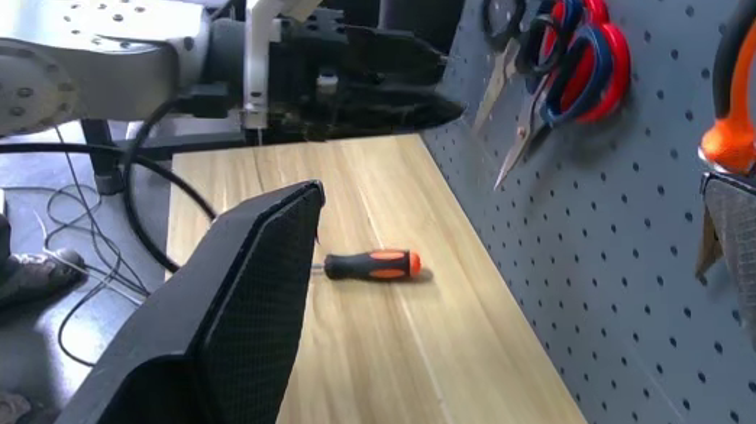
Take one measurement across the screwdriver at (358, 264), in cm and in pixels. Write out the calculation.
Actual span ~ 8.4 cm
Opposite edges: (323, 264), (420, 264)
Span in pixels = 420 - 323 = 97 px
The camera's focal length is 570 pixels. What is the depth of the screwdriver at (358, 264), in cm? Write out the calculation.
Distance from the camera = focal length * actual span / span in pixels = 570 * 8.4 / 97 = 49.4 cm
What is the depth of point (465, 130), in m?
0.58
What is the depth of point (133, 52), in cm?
27.2
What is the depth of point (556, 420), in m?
0.41
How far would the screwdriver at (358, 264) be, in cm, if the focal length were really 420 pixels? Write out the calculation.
Distance from the camera = focal length * actual span / span in pixels = 420 * 8.4 / 97 = 36.4 cm
